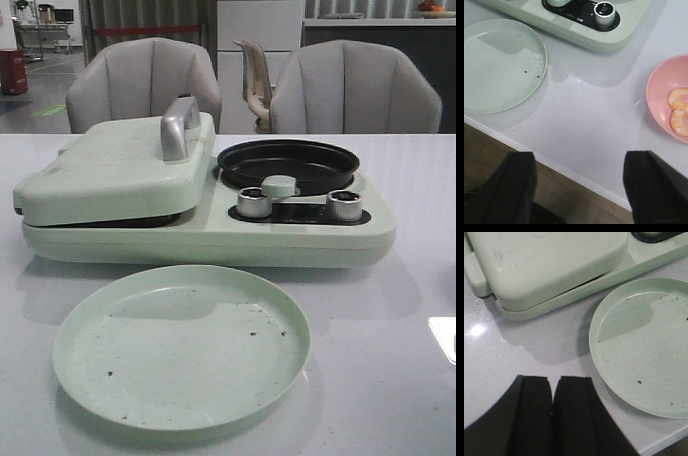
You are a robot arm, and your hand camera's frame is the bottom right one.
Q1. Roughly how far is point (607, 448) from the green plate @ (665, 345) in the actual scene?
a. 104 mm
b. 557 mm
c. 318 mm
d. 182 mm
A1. c

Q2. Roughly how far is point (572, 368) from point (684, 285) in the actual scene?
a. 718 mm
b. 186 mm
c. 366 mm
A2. b

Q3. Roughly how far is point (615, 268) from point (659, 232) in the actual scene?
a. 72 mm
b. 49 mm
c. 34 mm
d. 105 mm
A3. a

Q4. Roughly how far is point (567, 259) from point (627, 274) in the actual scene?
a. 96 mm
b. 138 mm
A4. a

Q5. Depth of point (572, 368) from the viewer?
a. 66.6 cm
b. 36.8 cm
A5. b

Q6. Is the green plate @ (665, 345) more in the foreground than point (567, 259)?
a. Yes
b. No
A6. b

